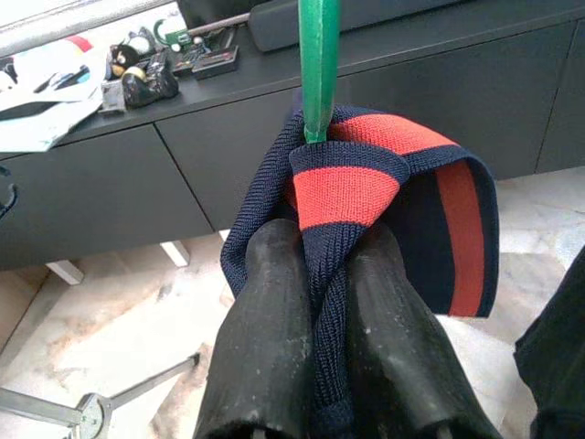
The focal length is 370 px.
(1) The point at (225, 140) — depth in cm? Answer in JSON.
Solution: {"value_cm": 69.9}
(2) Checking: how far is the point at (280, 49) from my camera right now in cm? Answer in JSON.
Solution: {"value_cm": 71.5}
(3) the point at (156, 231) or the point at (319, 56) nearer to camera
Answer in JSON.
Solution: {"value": "point at (319, 56)"}
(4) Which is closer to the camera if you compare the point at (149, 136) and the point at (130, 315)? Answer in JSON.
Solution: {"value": "point at (149, 136)"}
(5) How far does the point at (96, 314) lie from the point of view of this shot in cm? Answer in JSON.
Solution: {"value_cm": 110.2}
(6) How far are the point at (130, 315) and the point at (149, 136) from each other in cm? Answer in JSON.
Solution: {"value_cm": 60.7}
